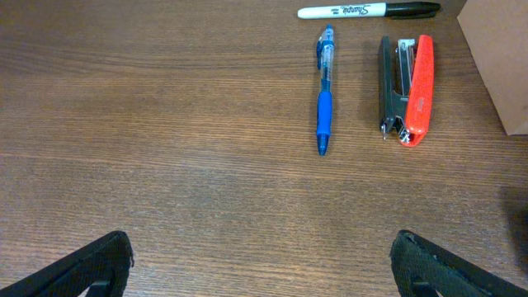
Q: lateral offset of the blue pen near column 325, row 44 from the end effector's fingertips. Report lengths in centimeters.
right 5.7 centimeters

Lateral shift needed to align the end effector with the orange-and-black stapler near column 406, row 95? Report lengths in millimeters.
right 108 millimeters

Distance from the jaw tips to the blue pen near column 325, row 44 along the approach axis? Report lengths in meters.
0.198 meters

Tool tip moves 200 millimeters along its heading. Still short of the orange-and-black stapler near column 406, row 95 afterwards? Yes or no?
no

